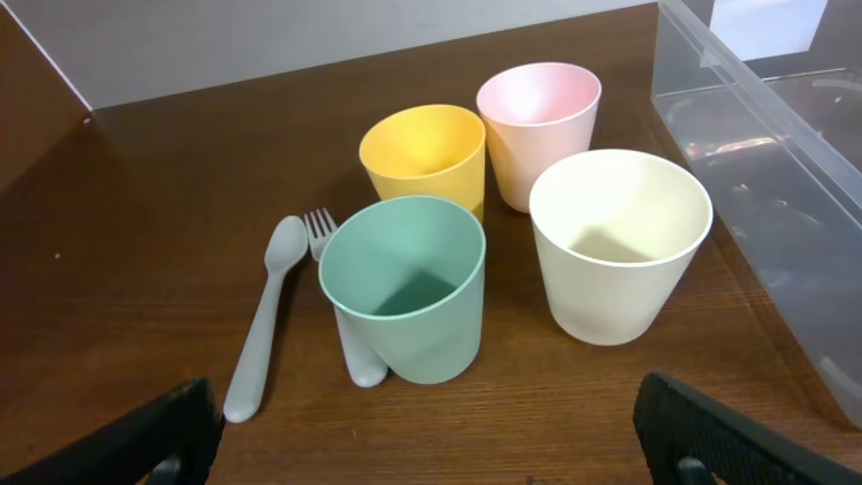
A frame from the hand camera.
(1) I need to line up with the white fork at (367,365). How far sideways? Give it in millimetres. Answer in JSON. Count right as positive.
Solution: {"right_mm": -37}
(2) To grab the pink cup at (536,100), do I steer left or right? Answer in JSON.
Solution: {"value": "right"}
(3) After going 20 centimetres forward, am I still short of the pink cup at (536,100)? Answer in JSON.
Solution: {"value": true}
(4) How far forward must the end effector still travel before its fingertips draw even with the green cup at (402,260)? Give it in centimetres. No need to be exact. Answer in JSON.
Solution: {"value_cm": 15}
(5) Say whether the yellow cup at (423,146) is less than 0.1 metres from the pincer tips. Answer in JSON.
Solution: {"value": false}
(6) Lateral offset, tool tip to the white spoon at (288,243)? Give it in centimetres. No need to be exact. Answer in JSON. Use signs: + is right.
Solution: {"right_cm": -11}
